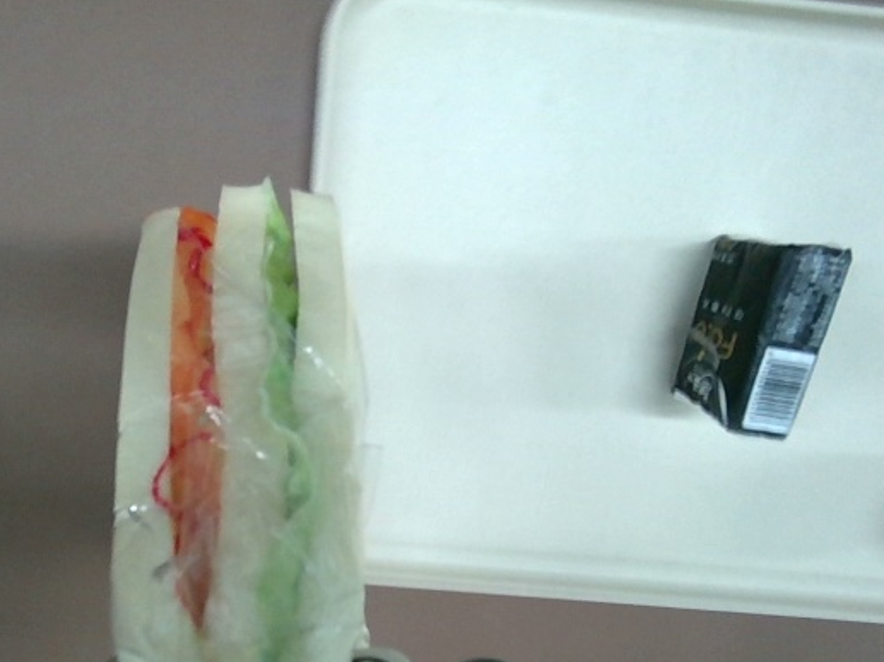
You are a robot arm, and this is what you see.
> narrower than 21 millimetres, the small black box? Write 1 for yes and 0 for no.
0
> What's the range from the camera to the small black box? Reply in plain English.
Roughly 247 millimetres.
